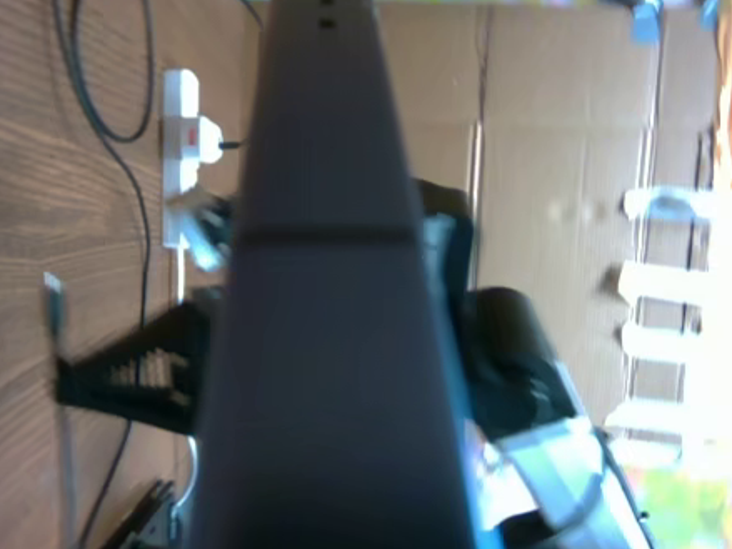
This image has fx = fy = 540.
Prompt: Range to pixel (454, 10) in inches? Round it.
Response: 39 inches

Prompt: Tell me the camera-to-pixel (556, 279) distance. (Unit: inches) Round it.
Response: 41 inches

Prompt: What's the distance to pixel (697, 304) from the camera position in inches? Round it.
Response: 42 inches

